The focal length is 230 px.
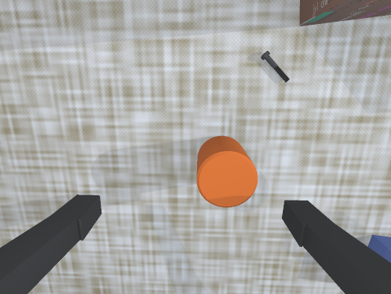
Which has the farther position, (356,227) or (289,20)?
(356,227)

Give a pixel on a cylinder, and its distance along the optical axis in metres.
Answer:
(225,172), 0.114 metres

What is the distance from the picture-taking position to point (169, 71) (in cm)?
13.5

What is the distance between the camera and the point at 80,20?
129 millimetres

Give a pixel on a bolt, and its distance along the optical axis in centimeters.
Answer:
(275, 66), 13.0 centimeters

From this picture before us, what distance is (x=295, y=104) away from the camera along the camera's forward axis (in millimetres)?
140

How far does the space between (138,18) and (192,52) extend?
0.036 metres

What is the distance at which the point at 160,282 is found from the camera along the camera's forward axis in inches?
7.02

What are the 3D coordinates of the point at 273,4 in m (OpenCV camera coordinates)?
(0.043, -0.078, 0.125)

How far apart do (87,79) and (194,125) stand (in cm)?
7.2

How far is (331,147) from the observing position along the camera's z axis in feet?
0.480

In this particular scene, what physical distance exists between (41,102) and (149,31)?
0.270 ft

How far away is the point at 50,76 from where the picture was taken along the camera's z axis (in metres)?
0.137

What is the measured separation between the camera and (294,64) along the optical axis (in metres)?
0.133

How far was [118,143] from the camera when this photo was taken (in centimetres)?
14.8

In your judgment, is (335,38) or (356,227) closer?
(335,38)

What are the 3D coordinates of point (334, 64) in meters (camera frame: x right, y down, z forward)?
(0.080, -0.048, 0.133)

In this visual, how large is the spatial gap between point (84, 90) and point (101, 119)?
0.020m
